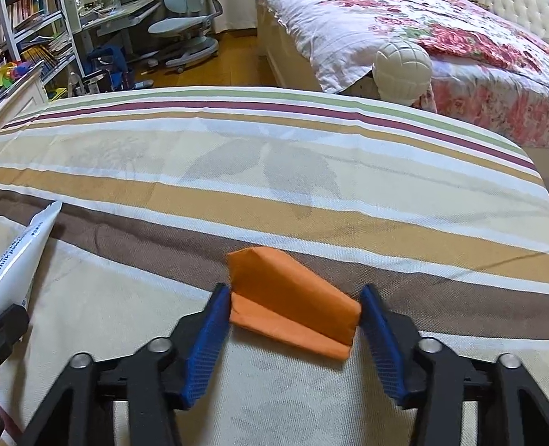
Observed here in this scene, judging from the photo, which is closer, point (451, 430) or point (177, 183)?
point (451, 430)

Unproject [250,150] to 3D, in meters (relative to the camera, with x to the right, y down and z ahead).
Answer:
(-0.017, -0.049, 0.188)

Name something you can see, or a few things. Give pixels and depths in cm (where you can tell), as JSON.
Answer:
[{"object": "orange paper", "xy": [291, 300], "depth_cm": 10.9}, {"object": "tube", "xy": [18, 258]}]

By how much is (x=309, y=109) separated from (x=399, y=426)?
221 millimetres

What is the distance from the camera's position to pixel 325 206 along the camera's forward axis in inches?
6.09

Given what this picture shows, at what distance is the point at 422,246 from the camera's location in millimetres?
135

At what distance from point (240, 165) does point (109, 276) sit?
105 millimetres

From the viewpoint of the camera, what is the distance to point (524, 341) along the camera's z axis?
0.095 meters

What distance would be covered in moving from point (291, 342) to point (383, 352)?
0.038 m

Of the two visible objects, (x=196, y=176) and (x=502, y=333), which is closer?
(x=502, y=333)

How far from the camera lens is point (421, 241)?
0.448 ft

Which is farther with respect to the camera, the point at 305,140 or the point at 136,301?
the point at 305,140

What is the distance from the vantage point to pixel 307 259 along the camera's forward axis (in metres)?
0.135

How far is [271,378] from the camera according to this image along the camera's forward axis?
0.335 ft

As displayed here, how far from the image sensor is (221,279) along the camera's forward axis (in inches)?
5.15

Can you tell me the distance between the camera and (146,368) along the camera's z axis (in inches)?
2.56

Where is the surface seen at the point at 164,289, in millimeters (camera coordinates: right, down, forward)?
(-54, 32, 128)

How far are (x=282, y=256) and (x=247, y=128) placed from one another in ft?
0.418
